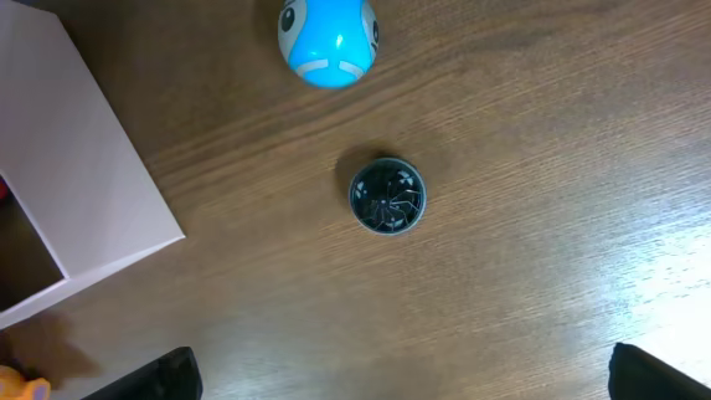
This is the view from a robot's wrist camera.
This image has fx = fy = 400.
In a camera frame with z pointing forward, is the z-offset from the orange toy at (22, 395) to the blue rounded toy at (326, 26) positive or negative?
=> negative
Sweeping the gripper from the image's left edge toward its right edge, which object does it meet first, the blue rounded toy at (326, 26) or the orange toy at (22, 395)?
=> the orange toy
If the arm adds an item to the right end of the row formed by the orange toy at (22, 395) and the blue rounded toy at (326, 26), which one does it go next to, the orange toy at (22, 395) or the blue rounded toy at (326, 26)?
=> the blue rounded toy
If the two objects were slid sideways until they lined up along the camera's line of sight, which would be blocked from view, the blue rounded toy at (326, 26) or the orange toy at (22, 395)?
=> the orange toy
